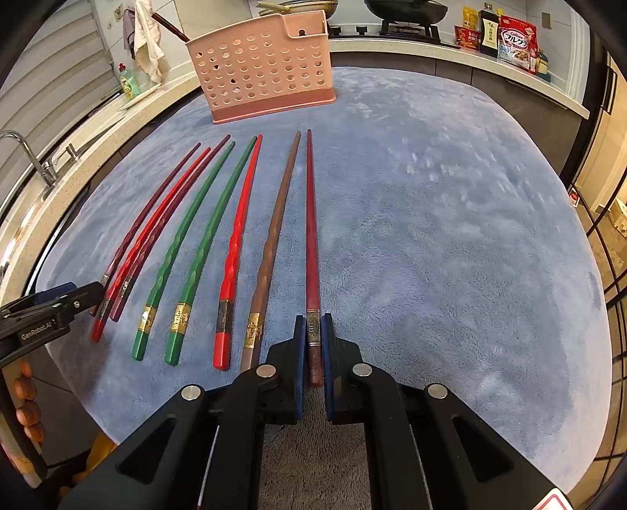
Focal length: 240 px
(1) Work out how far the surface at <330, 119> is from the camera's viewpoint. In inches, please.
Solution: approx. 9.9 in
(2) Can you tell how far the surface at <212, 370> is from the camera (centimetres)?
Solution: approx. 11.7 cm
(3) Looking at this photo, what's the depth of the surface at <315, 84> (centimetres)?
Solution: approx. 26.0 cm
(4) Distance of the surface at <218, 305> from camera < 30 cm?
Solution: yes
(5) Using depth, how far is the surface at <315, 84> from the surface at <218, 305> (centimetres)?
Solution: approx. 29.7 cm
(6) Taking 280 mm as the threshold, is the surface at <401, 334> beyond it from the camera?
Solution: no
